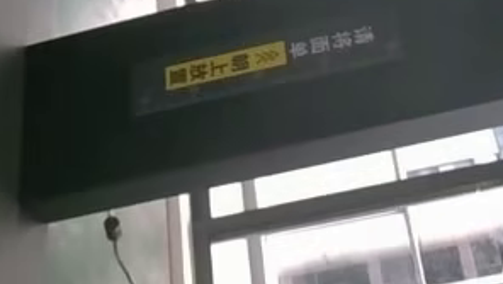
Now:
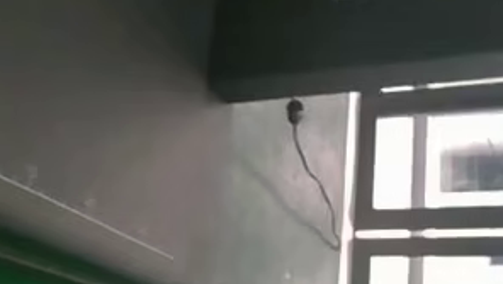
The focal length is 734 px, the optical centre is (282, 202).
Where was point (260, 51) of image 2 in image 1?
[70, 171]
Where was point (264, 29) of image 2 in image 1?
[72, 150]
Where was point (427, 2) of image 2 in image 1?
[220, 110]
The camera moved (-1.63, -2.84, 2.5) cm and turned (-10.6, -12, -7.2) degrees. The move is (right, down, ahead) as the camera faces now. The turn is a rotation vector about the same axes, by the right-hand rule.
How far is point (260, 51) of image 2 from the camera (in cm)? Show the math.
Same point in image 1: (70, 171)
Lens distortion: small
With the camera's turn undone = (70, 171) rotated by (10.6, 12, 7.2) degrees = (240, 19)
Shift in y = 19 - 51 = -32 px
Pixels from centre = 19 - 202 = -183 px
Depth = (focal length · move down - pixels from centre · move ahead) / shift = (734 · (-2.84) - (-183) · 2.5) / (-32) = (-2084.56 - (-457.5)) / (-32) = -1627.06 / (-32) = 50.8 cm
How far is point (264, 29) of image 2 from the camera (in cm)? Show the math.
Same point in image 1: (72, 150)
Lens distortion: small
With the camera's turn undone = (72, 150) rotated by (10.6, 12, 7.2) degrees = (244, -2)
Shift in y = -2 - 29 = -31 px
Pixels from centre = -2 - 202 = -204 px
Depth = (focal length · move down - pixels from centre · move ahead) / shift = (734 · (-2.84) - (-204) · 2.5) / (-31) = (-2084.56 - (-510)) / (-31) = -1574.56 / (-31) = 50.8 cm
